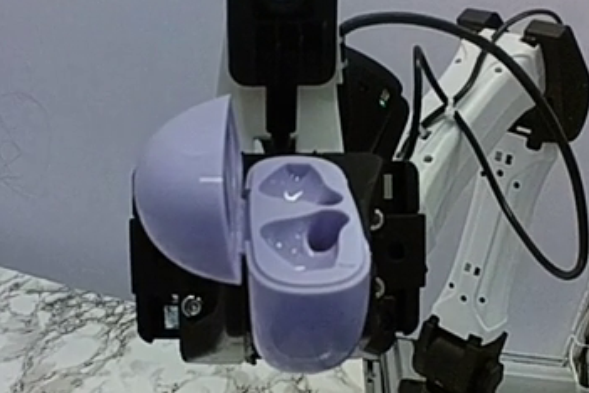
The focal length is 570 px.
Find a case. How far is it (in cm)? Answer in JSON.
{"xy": [304, 284], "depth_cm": 8.5}
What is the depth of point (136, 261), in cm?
18.7
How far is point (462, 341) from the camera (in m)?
0.492
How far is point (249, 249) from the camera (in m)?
0.093
